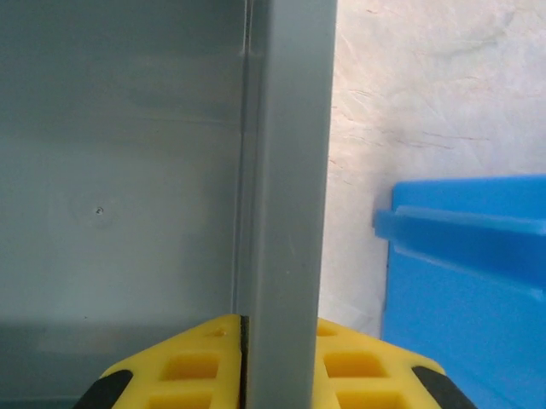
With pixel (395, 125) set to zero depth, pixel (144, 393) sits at -5 inches.
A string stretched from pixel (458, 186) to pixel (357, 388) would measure 5 inches.
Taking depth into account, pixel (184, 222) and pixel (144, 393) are 4 inches apart.
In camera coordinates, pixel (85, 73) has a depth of 6 inches.
